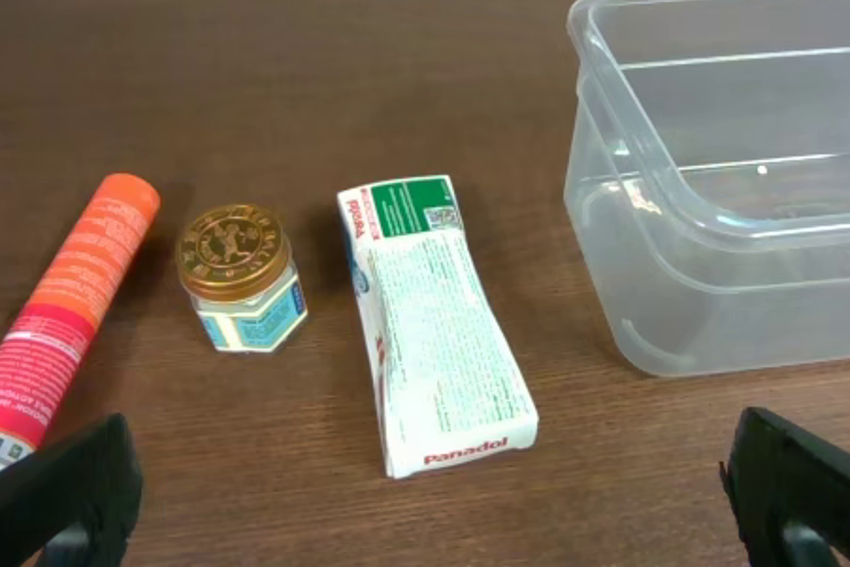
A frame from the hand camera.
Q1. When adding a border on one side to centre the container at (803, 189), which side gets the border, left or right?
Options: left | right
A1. right

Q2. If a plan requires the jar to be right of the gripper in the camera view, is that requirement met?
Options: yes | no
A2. no

